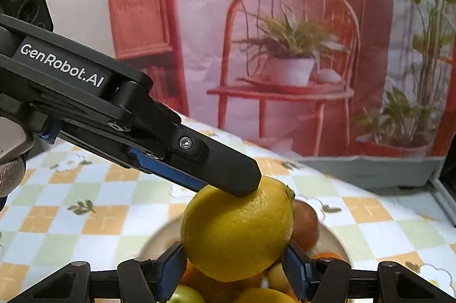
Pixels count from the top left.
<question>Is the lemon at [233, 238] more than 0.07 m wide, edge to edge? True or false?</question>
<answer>false</answer>
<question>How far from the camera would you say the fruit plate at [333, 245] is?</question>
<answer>0.253 m</answer>
